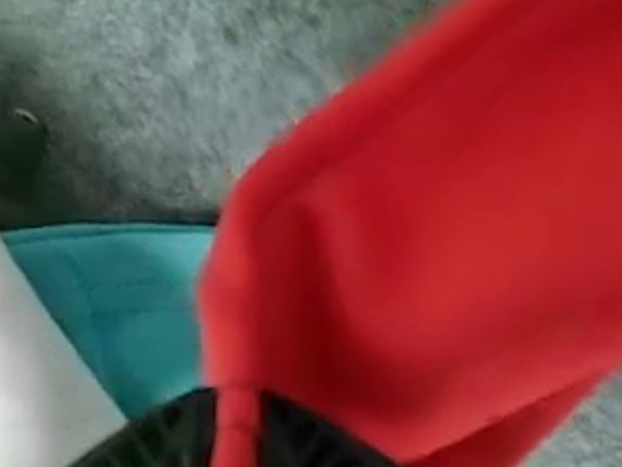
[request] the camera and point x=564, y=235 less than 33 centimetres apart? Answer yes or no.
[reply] yes
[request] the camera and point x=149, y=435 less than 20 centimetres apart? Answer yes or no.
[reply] yes
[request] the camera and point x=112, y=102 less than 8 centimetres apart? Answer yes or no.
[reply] no
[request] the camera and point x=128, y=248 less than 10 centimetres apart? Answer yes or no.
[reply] no
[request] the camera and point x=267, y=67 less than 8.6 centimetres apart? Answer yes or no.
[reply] no
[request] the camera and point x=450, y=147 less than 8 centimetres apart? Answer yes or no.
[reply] no
